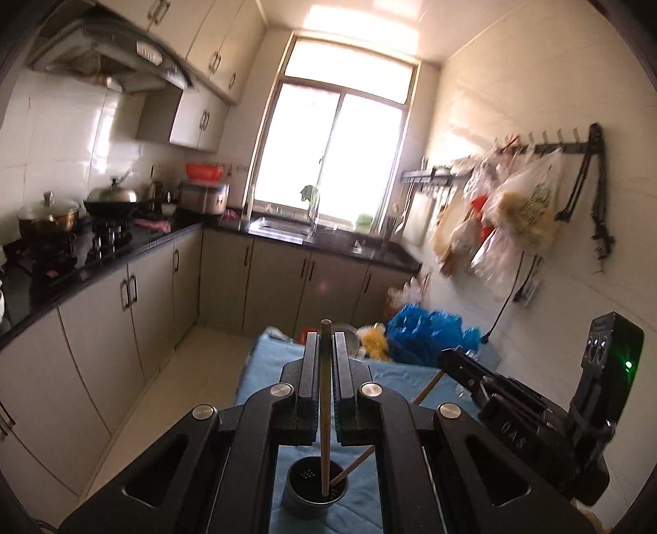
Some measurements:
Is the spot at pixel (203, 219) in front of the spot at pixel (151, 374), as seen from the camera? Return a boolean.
false
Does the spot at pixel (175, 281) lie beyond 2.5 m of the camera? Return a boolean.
false
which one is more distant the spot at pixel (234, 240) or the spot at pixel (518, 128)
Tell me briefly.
Farther: the spot at pixel (234, 240)
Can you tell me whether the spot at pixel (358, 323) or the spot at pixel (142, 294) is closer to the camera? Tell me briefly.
The spot at pixel (142, 294) sits closer.
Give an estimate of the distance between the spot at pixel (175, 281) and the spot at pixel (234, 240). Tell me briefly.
Straight line: 0.45 m.
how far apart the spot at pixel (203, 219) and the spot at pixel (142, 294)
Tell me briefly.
About 0.71 m, straight-line.
